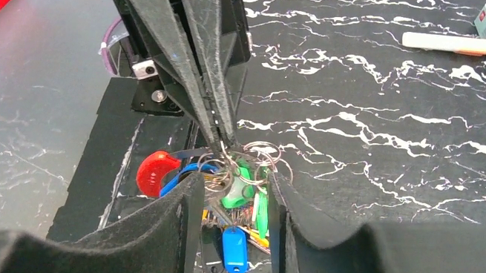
Could you work out how far sideways the hand needs to shift to line up with the red segment near (159, 163)? Round it.
Answer: left by 5 centimeters
Along the approach axis only, how far from the fingertips to the blue-tagged key near (233, 237)? Round it.
Answer: about 4 centimeters
If the gripper moves 7 centimeters in the direction it points, is it still short of the red segment near (159, 163), or not? Yes or no?
Answer: no
